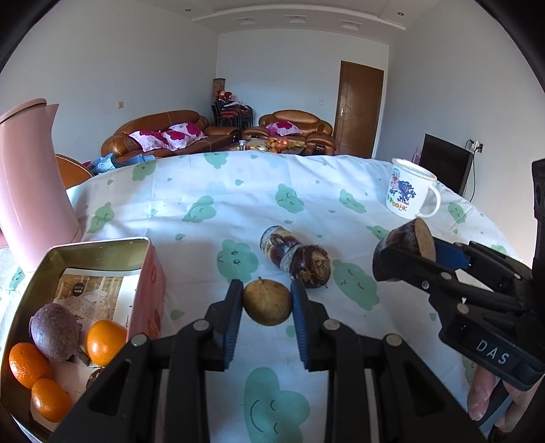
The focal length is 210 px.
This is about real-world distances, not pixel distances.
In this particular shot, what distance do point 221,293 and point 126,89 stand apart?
309.2 centimetres

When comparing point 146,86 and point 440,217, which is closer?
point 440,217

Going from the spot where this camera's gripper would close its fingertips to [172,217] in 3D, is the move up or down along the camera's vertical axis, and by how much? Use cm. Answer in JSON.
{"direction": "up", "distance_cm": 5.7}

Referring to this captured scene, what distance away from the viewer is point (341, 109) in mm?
3422

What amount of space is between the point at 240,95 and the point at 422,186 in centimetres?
446.6

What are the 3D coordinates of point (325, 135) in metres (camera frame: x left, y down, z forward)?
(-1.010, -1.670, 3.183)

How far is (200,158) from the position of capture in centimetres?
33.7

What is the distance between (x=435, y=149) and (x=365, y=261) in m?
1.921

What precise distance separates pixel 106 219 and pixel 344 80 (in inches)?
175.79

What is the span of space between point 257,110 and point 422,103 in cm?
314.6

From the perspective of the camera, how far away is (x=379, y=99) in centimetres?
307.9

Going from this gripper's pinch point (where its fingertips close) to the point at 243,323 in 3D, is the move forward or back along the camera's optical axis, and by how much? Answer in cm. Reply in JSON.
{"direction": "forward", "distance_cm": 3.0}

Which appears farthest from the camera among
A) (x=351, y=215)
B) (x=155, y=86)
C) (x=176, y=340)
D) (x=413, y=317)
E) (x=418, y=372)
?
(x=155, y=86)

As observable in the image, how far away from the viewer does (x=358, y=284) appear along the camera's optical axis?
20.1 centimetres

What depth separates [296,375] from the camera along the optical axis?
0.410 feet

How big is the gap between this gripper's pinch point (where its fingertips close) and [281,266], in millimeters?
72

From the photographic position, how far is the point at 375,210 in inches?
13.77

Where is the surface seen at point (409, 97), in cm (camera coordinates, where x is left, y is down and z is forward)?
(-220.1, -208.8, 210.9)

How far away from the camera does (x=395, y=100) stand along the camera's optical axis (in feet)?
8.517

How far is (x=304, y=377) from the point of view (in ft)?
0.407

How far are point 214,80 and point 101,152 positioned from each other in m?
3.032

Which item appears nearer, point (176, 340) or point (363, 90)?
point (176, 340)

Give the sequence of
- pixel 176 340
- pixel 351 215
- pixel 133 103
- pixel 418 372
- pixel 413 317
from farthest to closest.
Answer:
1. pixel 133 103
2. pixel 351 215
3. pixel 413 317
4. pixel 176 340
5. pixel 418 372

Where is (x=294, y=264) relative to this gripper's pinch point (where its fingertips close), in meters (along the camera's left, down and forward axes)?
(-0.025, -0.006, 0.058)

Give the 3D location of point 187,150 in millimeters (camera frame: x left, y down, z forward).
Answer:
(925, -967, 2188)

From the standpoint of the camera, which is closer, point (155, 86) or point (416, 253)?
point (416, 253)

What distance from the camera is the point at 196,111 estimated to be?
3147 millimetres
